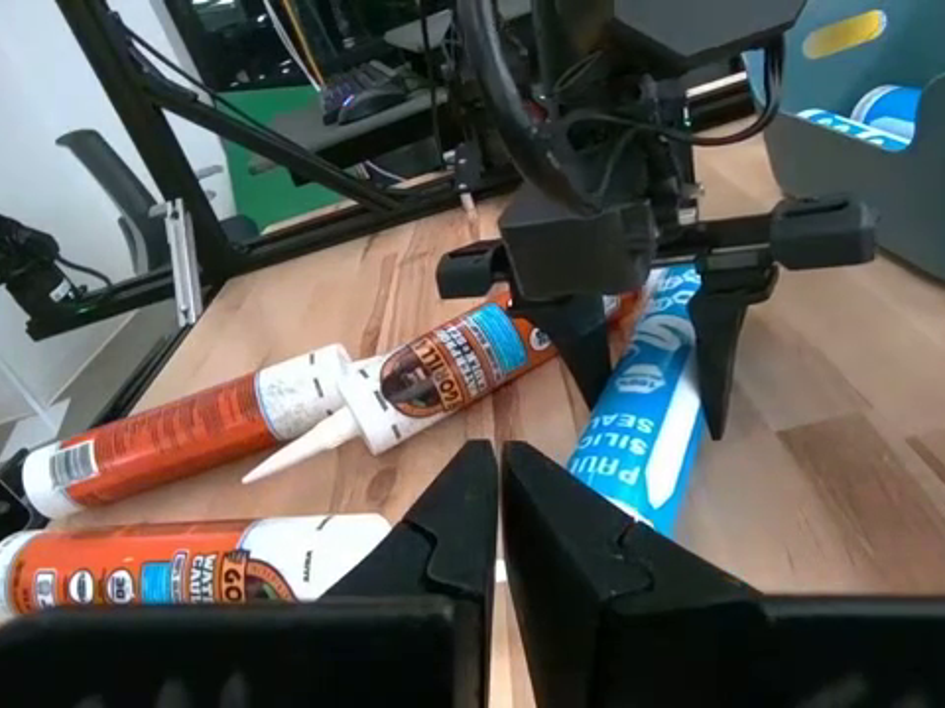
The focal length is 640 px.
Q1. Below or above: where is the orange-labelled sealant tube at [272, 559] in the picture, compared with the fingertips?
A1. Below.

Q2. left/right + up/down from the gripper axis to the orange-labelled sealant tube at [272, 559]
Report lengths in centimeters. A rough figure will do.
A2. Left: 8 cm and down: 12 cm.

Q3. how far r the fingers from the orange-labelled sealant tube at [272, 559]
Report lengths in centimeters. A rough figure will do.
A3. 19 cm.

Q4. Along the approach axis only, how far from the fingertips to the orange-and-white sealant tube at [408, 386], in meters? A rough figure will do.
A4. 0.24 m.

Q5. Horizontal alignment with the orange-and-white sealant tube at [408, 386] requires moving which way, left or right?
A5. Left.

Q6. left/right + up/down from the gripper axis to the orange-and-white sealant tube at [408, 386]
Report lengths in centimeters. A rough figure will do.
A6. Left: 3 cm and down: 9 cm.

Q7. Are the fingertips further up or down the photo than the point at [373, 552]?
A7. Up.

